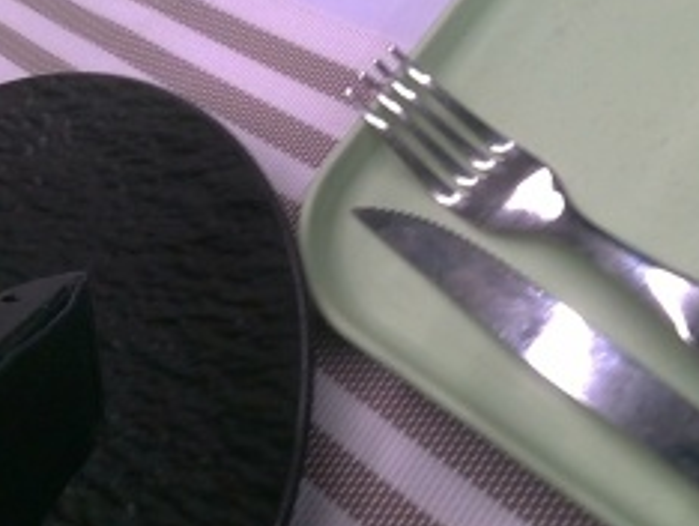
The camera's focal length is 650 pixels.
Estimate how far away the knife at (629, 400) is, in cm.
14.4
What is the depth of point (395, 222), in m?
0.173
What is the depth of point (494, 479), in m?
0.145
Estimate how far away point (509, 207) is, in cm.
16.5
